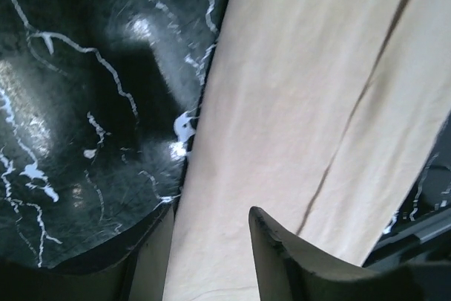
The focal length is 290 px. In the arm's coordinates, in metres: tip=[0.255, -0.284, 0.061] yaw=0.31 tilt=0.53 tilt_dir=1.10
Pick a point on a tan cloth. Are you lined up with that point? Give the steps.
Tan cloth: pixel (316, 134)
Spot straight below the gripper: (183, 171)
Error right in the image ≈ 0.101 m
Error up in the image ≈ 0.013 m
Image right, in the arm's axes = (cos(yaw), sin(yaw)) = (cos(0.31), sin(0.31)) = (0.952, 0.305)
Image up, in the arm's axes = (-sin(yaw), cos(yaw)) = (-0.305, 0.952)
Move = error right · image right + error up · image up = 0.101 · (0.952, 0.305) + 0.013 · (-0.305, 0.952) = (0.092, 0.043) m
Goal = tip + move = (0.255, -0.284) + (0.092, 0.043) = (0.347, -0.241) m
Length of the move = √(0.092² + 0.043²) = 0.102 m
Lined up (within 0.02 m)? 0.102 ≥ 0.02, so no
